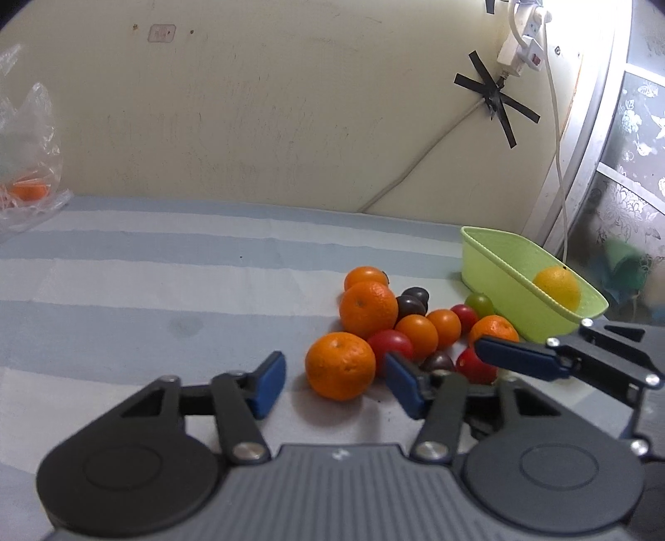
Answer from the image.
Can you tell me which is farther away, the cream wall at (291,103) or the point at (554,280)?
cream wall at (291,103)

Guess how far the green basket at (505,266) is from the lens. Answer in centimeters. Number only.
25.3

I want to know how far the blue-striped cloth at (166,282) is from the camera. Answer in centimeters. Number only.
20.2

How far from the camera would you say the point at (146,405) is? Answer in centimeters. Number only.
7.4

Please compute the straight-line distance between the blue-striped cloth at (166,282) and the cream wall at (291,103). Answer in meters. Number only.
0.271

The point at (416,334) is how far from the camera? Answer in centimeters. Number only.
18.6

